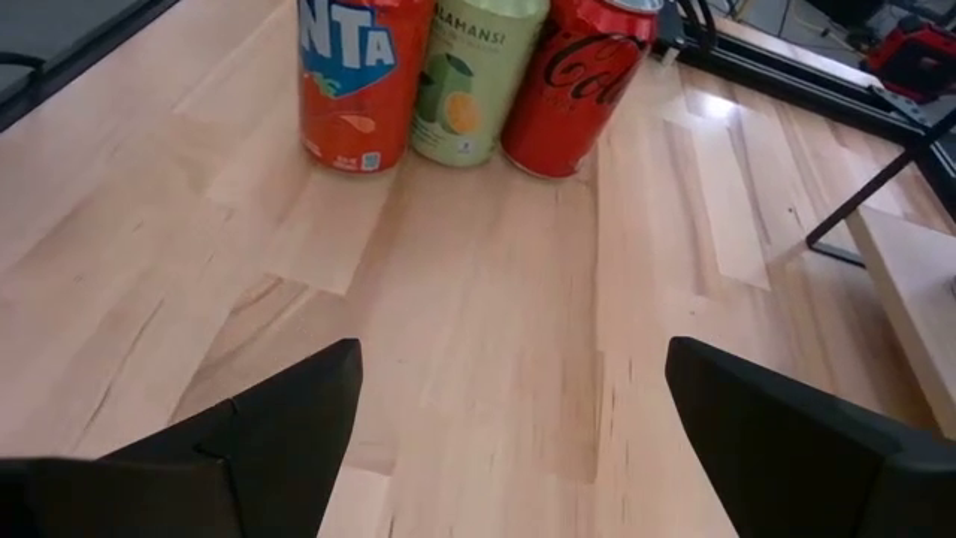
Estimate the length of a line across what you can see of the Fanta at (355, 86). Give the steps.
Real size ≈ 6.0 cm
Opposite edges: (300, 86), (416, 86)
Size in pixels = 416 − 300 = 116 px
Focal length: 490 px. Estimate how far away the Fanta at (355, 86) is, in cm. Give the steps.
Distance from the camera = focal length × real size ÷ size in pixels = 490 × 6.0 ÷ 116 = 25.3 cm
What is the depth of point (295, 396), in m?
0.076
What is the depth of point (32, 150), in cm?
25.0
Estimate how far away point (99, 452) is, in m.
0.181
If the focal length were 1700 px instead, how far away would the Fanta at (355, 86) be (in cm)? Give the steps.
Distance from the camera = focal length × real size ÷ size in pixels = 1700 × 6.0 ÷ 116 = 87.9 cm
